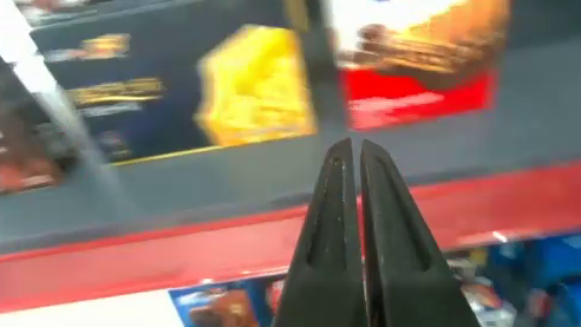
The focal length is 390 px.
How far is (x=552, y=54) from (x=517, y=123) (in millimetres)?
101

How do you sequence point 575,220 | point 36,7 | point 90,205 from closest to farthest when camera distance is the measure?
point 575,220
point 90,205
point 36,7

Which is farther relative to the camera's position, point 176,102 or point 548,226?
point 176,102

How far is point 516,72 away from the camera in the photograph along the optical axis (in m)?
0.291

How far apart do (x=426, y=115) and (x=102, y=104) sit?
222mm

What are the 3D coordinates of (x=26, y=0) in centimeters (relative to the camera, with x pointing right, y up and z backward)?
(-25.8, 16.0, -40.8)

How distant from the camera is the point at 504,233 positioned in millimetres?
225

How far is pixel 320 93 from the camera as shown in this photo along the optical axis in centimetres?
31.7

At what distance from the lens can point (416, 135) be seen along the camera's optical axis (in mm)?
259

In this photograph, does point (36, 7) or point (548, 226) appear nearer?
point (548, 226)

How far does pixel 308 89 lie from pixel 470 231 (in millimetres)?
138

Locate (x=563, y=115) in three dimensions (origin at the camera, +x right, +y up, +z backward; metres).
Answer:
(0.183, 0.033, -0.245)

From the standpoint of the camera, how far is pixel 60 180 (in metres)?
0.311

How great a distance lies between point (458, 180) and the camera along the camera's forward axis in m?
0.224

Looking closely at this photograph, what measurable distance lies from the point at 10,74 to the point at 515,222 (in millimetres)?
341

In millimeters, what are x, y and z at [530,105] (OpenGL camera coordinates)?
(169, 41, -259)

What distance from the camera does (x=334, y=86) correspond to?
0.322 meters

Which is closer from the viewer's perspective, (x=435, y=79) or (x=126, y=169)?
(x=435, y=79)

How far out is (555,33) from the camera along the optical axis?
1.062ft

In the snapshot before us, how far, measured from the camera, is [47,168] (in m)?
0.304

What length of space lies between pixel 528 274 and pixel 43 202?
0.600m

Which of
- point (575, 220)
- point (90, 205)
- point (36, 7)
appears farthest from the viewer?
point (36, 7)

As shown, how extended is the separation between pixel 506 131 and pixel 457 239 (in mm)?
80
